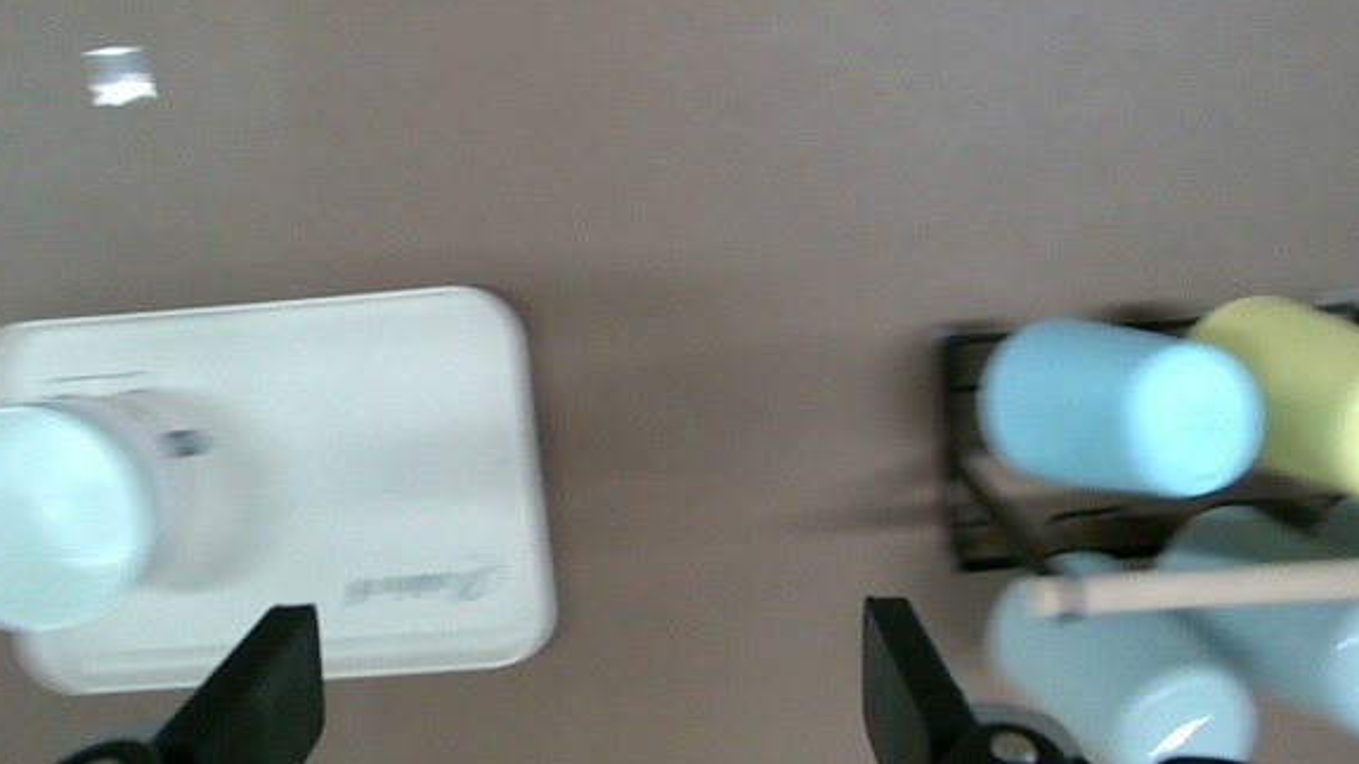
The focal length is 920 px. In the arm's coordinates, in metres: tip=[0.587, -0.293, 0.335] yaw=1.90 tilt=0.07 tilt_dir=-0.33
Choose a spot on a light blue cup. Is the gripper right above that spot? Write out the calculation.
Light blue cup: pixel (1086, 403)
Where the gripper would land: (665, 293)
Offset right in the picture ≈ 0.173 m
Offset up in the picture ≈ -0.023 m
Picture right, in the arm's axes = (cos(yaw), sin(yaw)) = (cos(1.90), sin(1.90)) = (-0.323, 0.946)
Picture up, in the arm's axes = (-sin(yaw), cos(yaw)) = (-0.946, -0.323)
Move = offset right × picture right + offset up × picture up = 0.173 × (-0.323, 0.946) + (-0.023) × (-0.946, -0.323) = (-0.034, 0.171) m
Target = tip + move = (0.587, -0.293) + (-0.034, 0.171) = (0.553, -0.122) m
Distance to move = √((-0.034)² + 0.171²) = 0.174 m
Lined up (within 0.02 m)? 0.174 ≥ 0.02, so no
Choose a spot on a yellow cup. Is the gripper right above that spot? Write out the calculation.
Yellow cup: pixel (1327, 377)
Where the gripper would land: (665, 293)
Offset right in the picture ≈ 0.256 m
Offset up in the picture ≈ -0.008 m
Picture right, in the arm's axes = (cos(yaw), sin(yaw)) = (cos(1.90), sin(1.90)) = (-0.323, 0.946)
Picture up, in the arm's axes = (-sin(yaw), cos(yaw)) = (-0.946, -0.323)
Move = offset right × picture right + offset up × picture up = 0.256 × (-0.323, 0.946) + (-0.008) × (-0.946, -0.323) = (-0.075, 0.245) m
Target = tip + move = (0.587, -0.293) + (-0.075, 0.245) = (0.512, -0.048) m
Distance to move = √((-0.075)² + 0.245²) = 0.256 m
Lined up (within 0.02 m)? 0.256 ≥ 0.02, so no
